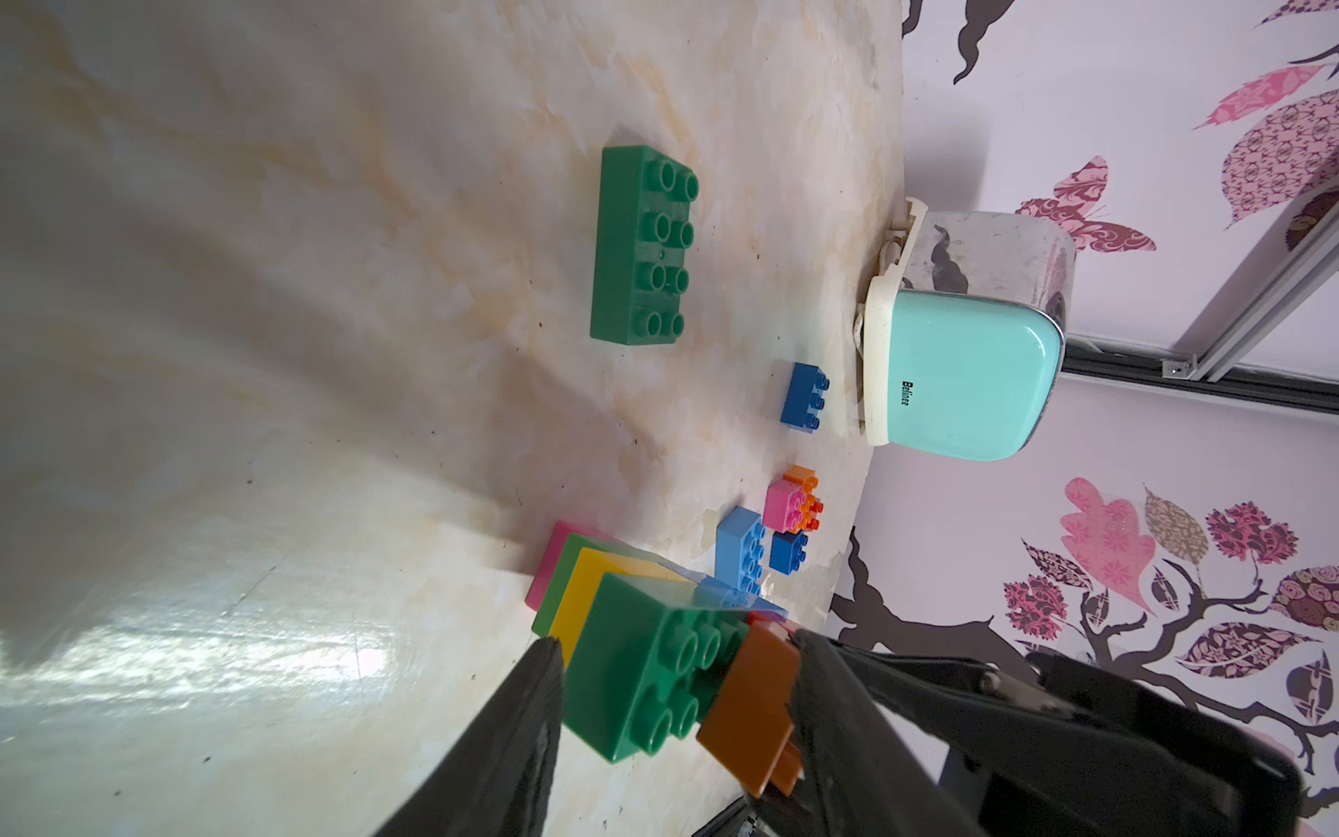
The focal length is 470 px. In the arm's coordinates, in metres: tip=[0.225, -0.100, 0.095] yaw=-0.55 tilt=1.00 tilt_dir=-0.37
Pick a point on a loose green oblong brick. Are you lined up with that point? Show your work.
Loose green oblong brick: at (641, 247)
Going straight down, the gripper lands at: (441, 534)
Error right in the picture ≈ 0.073 m
Error up in the picture ≈ 0.075 m
Picture right, in the arm's axes = (cos(yaw), sin(yaw)) = (cos(-0.55), sin(-0.55)) = (0.853, -0.523)
Picture up, in the arm's axes = (-sin(yaw), cos(yaw)) = (0.523, 0.853)
Move = error right * picture right + error up * picture up = 0.073 * (0.853, -0.523) + 0.075 * (0.523, 0.853) = (0.101, 0.026) m
Goal = tip + move = (0.225, -0.100) + (0.101, 0.026) = (0.326, -0.074) m
Distance to move = sqrt(0.101^2 + 0.026^2) = 0.104 m
Lined up (within 0.02 m)? 0.104 >= 0.02, so no
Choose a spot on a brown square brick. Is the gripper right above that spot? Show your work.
Brown square brick: at (753, 707)
Going straight down, the gripper lands at: (441, 534)
Error right in the picture ≈ 0.022 m
Error up in the picture ≈ -0.026 m
Picture right, in the arm's axes = (cos(yaw), sin(yaw)) = (cos(-0.55), sin(-0.55)) = (0.853, -0.523)
Picture up, in the arm's axes = (-sin(yaw), cos(yaw)) = (0.523, 0.853)
Move = error right * picture right + error up * picture up = 0.022 * (0.853, -0.523) + (-0.026) * (0.523, 0.853) = (0.005, -0.034) m
Goal = tip + move = (0.225, -0.100) + (0.005, -0.034) = (0.230, -0.134) m
Distance to move = sqrt(0.005^2 + (-0.034)^2) = 0.034 m
Lined up (within 0.02 m)? 0.034 >= 0.02, so no
